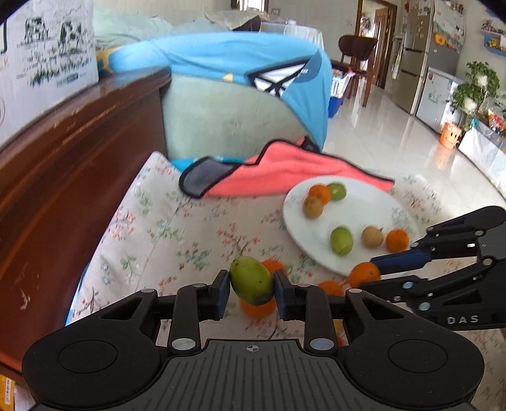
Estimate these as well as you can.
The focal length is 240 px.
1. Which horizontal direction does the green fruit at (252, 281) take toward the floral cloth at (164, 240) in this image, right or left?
left
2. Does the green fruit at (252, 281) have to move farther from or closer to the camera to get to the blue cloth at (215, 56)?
farther
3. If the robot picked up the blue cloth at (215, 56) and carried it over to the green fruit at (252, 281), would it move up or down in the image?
down
